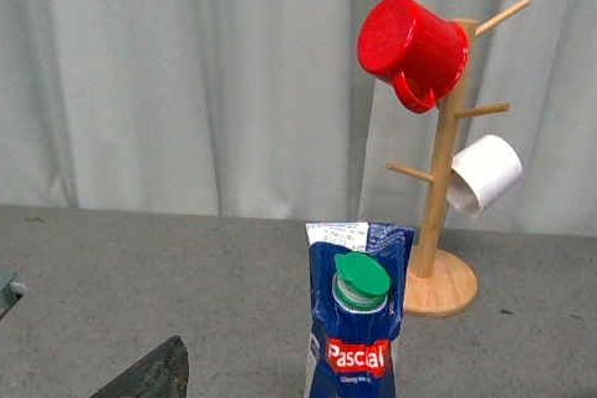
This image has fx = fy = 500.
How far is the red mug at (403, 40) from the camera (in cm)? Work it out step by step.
Real span: about 9.1 cm
Edges: (372, 11), (453, 86)
Span in pixels = sqrt((453 - 372)^2 + (86 - 11)^2) = 110 px
Depth = focal length * real span / span in pixels = 500 * 9.1 / 110 = 41.4 cm
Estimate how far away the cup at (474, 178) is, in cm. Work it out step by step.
Real span: about 9.3 cm
Edges: (449, 203), (509, 145)
Span in pixels = sqrt((509 - 449)^2 + (203 - 145)^2) = 83 px
Depth = focal length * real span / span in pixels = 500 * 9.3 / 83 = 56.0 cm
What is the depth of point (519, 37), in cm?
56.0
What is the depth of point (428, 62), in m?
0.401
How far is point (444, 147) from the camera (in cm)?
49.1
